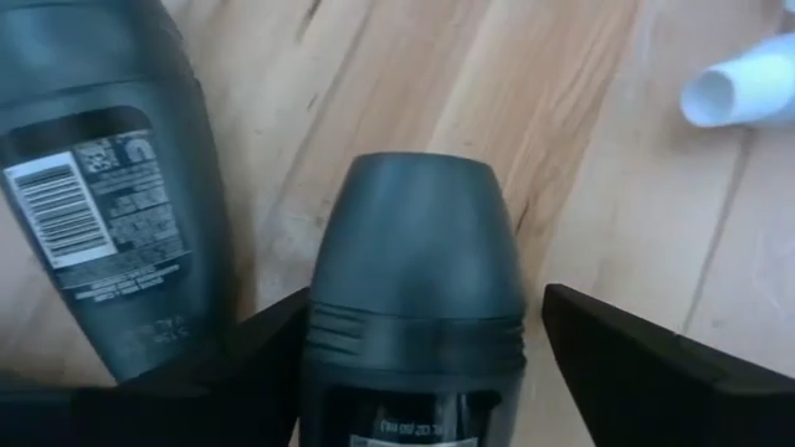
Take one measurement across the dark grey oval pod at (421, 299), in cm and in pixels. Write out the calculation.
Actual size ~ 4.5 cm
Edges: (309, 299), (524, 299)
Size in pixels = 524 - 309 = 215 px
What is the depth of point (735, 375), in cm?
6.0
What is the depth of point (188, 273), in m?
0.093
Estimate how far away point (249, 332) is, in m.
0.076
